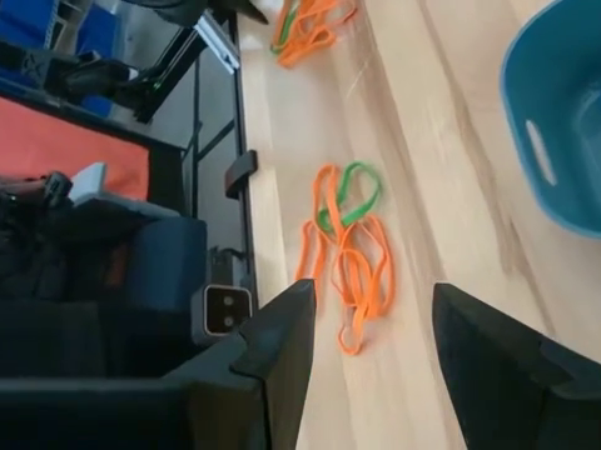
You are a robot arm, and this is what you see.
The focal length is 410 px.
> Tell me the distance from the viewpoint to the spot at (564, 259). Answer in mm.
~187 mm
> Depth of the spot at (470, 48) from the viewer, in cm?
~25.7 cm
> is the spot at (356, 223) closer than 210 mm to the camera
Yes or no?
no
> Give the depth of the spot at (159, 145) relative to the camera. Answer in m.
~2.629 m
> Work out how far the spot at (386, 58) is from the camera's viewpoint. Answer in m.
~0.315 m
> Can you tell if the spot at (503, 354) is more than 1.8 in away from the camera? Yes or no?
yes
